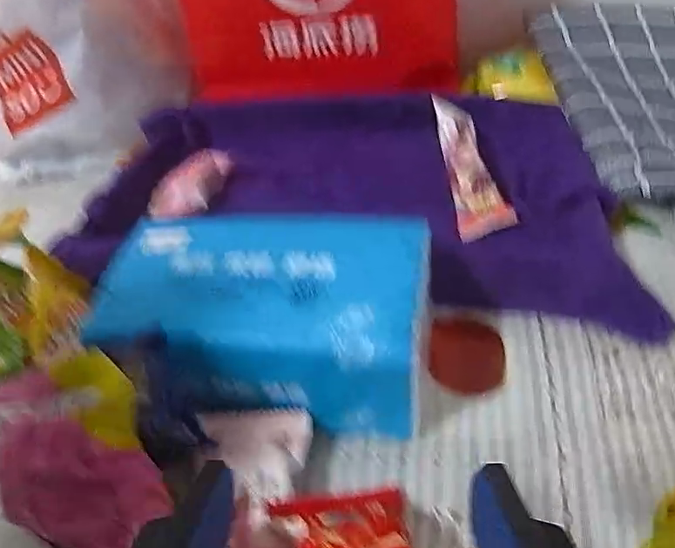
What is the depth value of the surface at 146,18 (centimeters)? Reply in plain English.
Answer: From the lens, the surface at 146,18 is about 43.6 centimetres away.
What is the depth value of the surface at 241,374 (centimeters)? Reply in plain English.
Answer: From the lens, the surface at 241,374 is about 21.9 centimetres away.
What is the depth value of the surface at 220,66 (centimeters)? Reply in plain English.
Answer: From the lens, the surface at 220,66 is about 44.2 centimetres away.
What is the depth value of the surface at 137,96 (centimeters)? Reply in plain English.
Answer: From the lens, the surface at 137,96 is about 44.7 centimetres away.
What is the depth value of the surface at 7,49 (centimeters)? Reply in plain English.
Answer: From the lens, the surface at 7,49 is about 38.9 centimetres away.
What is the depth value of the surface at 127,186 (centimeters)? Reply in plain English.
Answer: From the lens, the surface at 127,186 is about 37.9 centimetres away.
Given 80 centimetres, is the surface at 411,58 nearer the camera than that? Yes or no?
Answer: yes
